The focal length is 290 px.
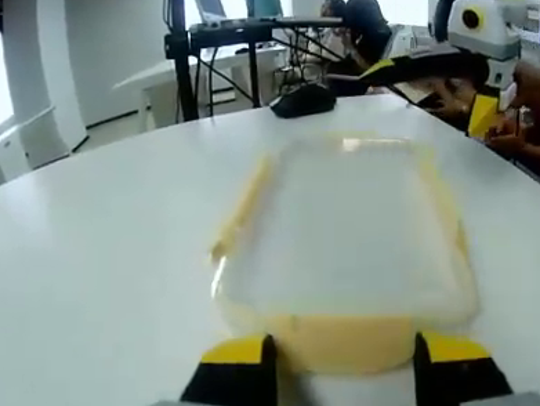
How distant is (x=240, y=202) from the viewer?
8.46 inches

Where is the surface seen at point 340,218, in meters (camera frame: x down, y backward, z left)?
(0.011, -0.194, -0.048)

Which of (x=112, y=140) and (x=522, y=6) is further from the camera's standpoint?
(x=112, y=140)

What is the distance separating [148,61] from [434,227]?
4.783 metres

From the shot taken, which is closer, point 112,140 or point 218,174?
point 218,174

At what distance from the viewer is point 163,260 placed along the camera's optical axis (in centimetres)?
18.8

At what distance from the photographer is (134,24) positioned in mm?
3547

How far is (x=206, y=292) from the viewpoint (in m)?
0.160

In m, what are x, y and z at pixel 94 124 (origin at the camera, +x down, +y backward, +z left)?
(-1.255, -4.164, 3.049)

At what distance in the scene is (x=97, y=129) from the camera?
4106 millimetres

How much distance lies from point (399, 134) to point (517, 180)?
0.469 feet

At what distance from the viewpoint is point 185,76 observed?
0.623 metres

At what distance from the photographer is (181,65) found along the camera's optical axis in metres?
0.600

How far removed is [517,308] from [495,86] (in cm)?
20.1

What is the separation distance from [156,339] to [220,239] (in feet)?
0.248

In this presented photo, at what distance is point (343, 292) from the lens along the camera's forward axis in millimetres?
144

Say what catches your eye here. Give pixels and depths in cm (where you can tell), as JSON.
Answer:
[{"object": "black mouse", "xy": [303, 100], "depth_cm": 38.9}, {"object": "shallow storage box", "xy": [341, 238], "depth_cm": 17.8}, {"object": "white table", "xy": [72, 286]}, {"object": "black stand", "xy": [243, 24], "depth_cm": 42.5}]

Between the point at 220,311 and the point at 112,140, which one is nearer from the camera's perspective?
the point at 220,311
